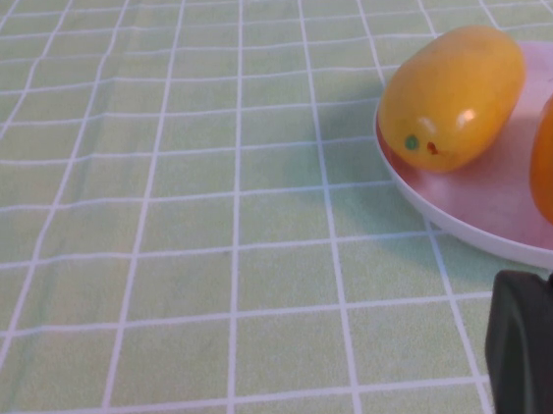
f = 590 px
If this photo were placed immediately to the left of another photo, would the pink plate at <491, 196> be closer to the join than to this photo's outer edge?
Yes.
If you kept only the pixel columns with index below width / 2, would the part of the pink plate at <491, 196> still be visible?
No.
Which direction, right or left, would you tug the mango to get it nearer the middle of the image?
Left.
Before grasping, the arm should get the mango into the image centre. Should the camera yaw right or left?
Right.
